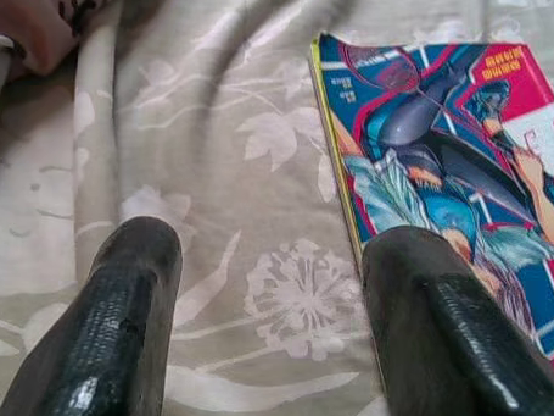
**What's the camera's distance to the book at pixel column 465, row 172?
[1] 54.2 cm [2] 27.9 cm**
[2]

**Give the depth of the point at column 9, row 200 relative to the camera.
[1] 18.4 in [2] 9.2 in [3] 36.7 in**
[2]

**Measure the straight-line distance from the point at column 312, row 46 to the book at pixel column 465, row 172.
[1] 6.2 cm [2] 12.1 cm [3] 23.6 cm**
[2]

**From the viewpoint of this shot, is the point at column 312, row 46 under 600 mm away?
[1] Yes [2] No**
[1]

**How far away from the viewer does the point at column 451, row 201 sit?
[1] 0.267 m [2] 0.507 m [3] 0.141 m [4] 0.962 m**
[1]

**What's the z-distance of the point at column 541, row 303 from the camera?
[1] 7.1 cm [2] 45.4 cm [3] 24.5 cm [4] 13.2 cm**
[3]

